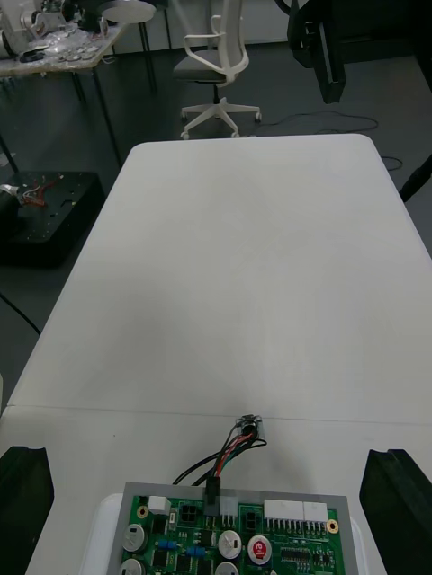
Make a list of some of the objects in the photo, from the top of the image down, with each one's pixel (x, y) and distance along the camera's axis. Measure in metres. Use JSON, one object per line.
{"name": "white office chair", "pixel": [220, 67], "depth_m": 2.342}
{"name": "black equipment box", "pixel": [40, 236], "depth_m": 1.791}
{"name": "green circuit board", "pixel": [184, 541], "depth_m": 0.281}

